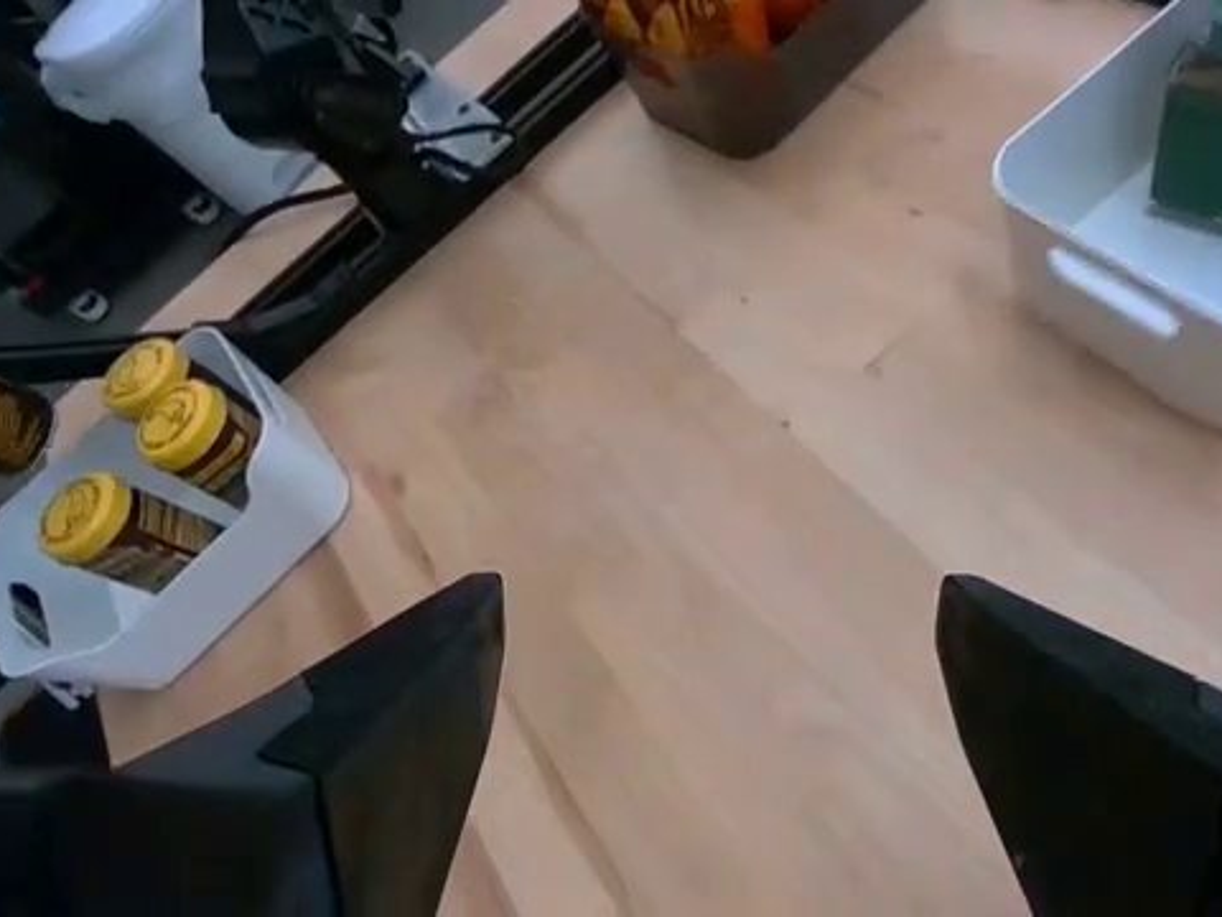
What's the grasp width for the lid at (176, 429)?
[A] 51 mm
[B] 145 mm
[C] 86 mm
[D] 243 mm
A
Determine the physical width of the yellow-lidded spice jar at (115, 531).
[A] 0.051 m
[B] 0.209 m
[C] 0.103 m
A
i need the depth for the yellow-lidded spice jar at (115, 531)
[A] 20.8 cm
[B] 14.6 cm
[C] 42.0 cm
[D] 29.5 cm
C
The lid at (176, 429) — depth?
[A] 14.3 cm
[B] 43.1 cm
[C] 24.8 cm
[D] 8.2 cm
B
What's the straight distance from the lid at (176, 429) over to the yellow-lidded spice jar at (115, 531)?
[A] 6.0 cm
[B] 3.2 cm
A
